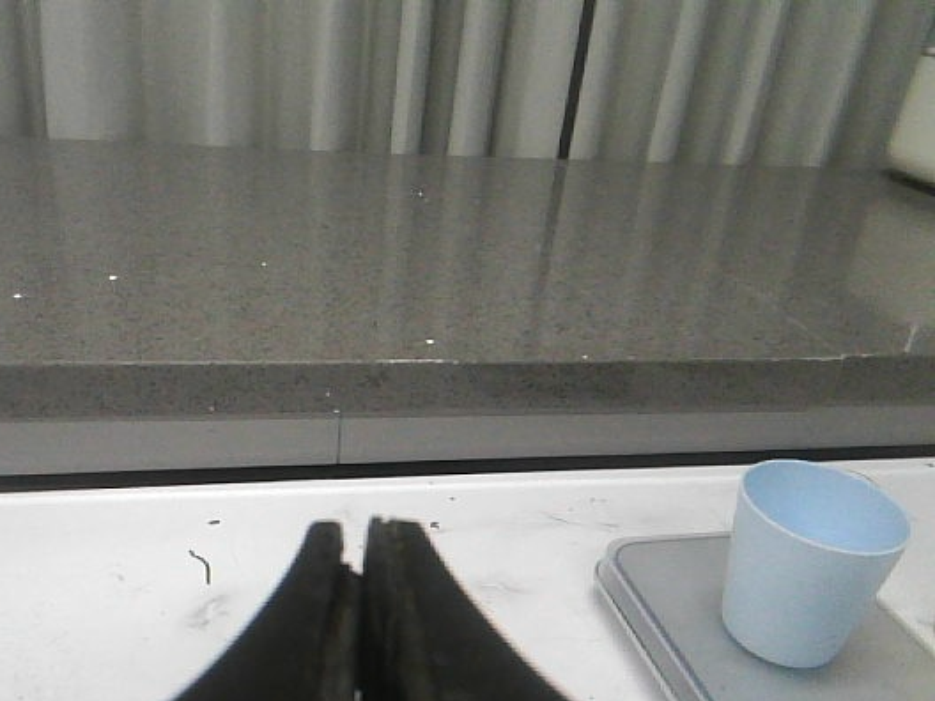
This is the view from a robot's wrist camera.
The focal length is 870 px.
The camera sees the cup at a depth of 385 millimeters.
